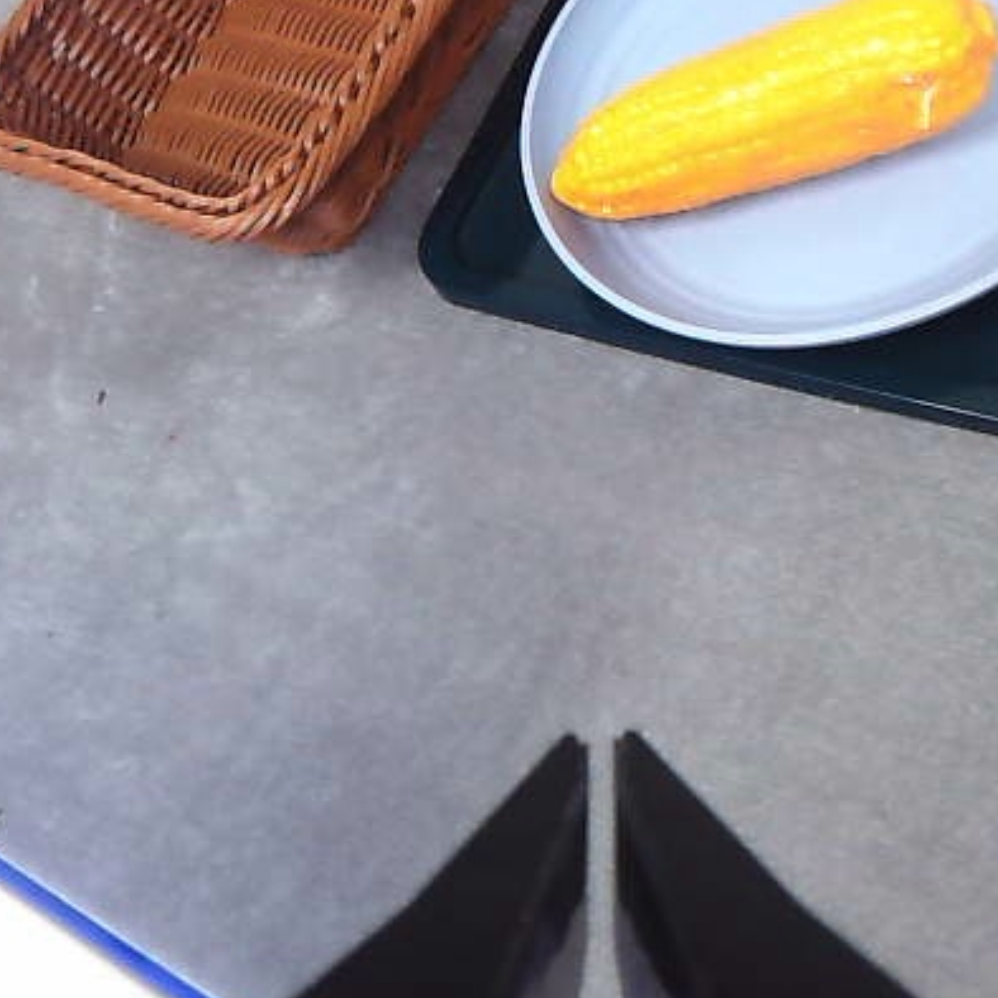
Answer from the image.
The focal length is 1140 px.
Q: Hey, how wide's the corn in m? Digits only.
A: 0.043
Q: If I drew a straight line from the plate at column 870, row 249 to the corn at column 865, row 77, how long would it be in m? Digits only.
A: 0.050
Q: Tell me how long the corn is, end to end. In m, please. Digits only.
A: 0.137
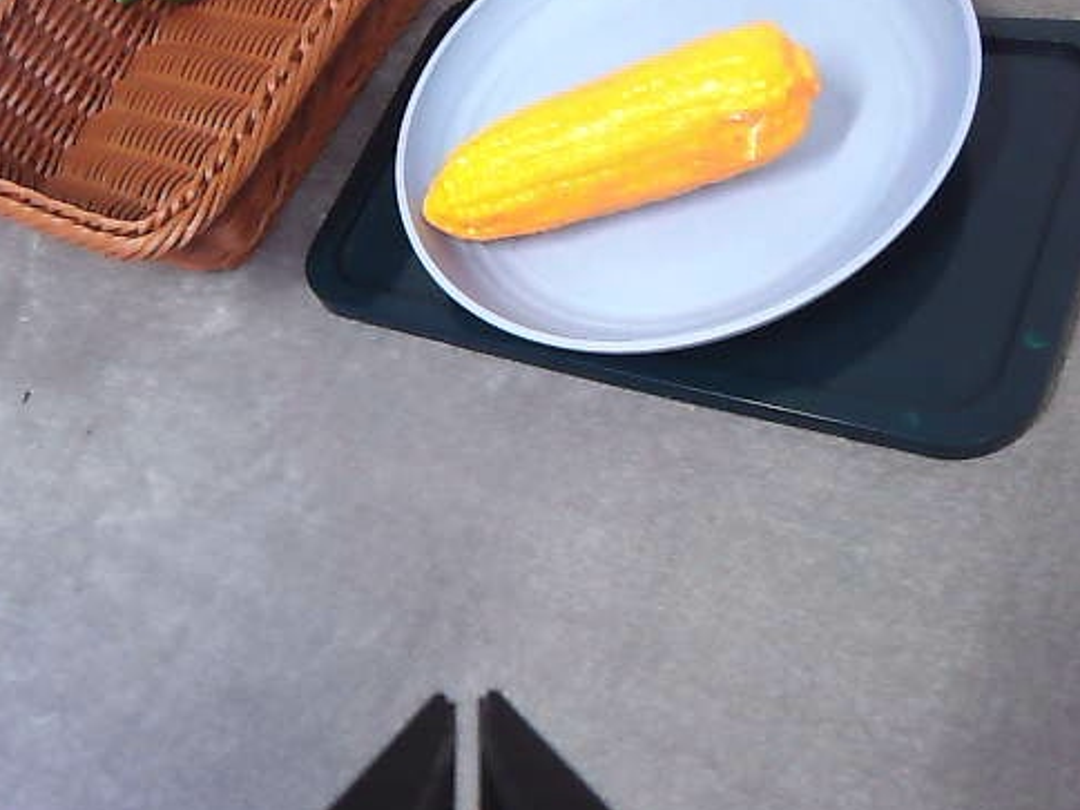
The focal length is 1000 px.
Q: If I drew a straight line from the wicker basket at column 148, row 128 to the corn at column 679, row 121, how long would it be in m? Digits only.
A: 0.290
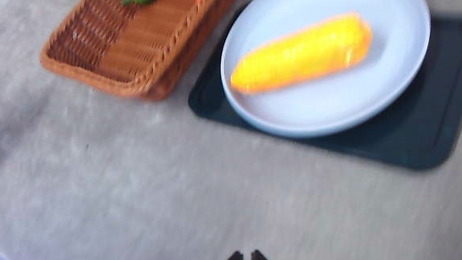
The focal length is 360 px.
Q: If I drew a straight line from the wicker basket at column 132, row 50 to the plate at column 330, row 103, how long would it be in m? Digits only.
A: 0.298
